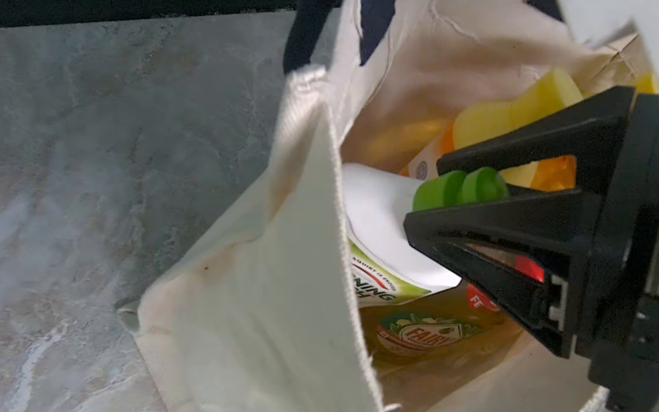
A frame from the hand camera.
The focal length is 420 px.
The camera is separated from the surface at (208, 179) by 370 mm.
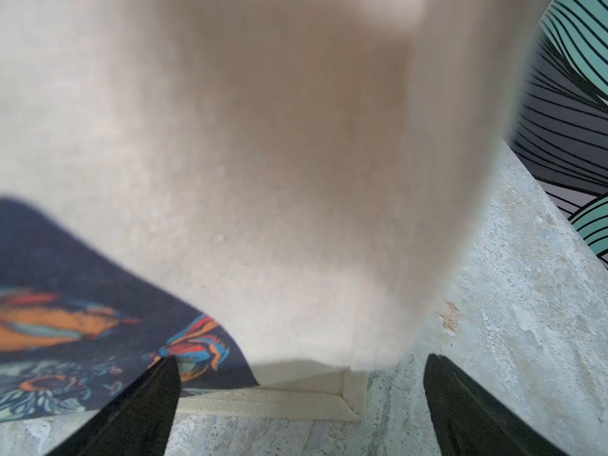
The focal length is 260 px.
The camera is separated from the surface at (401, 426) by 146 mm.
